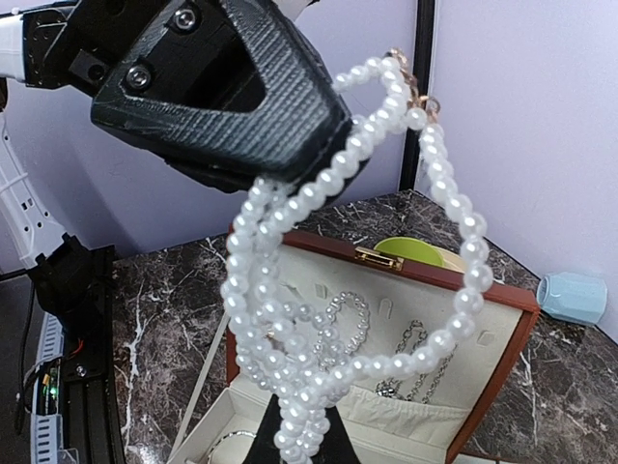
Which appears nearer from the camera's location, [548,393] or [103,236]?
[548,393]

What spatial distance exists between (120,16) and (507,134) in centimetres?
66.3

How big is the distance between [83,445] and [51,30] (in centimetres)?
39.9

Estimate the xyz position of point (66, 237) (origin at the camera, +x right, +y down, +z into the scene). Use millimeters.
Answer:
(-287, 5, 336)

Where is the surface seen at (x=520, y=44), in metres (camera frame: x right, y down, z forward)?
(0.405, -0.344, 0.445)

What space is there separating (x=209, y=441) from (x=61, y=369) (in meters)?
0.239

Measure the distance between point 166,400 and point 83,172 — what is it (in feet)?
1.364

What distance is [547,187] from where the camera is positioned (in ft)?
1.588

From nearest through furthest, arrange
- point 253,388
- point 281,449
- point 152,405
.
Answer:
1. point 281,449
2. point 253,388
3. point 152,405

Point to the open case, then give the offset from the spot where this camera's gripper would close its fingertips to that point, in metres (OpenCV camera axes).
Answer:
(502, 302), offset (0.128, -0.008, 0.086)

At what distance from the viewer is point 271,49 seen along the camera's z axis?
60 mm

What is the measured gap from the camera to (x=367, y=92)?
0.669 m

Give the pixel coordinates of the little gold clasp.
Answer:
(411, 82)

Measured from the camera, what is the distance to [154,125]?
0.234 ft

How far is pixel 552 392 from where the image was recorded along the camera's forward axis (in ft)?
1.045

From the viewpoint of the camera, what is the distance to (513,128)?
0.523 metres

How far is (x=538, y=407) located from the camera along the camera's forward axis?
0.307 meters

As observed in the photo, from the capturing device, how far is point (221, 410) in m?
0.296

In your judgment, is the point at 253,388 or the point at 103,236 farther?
the point at 103,236
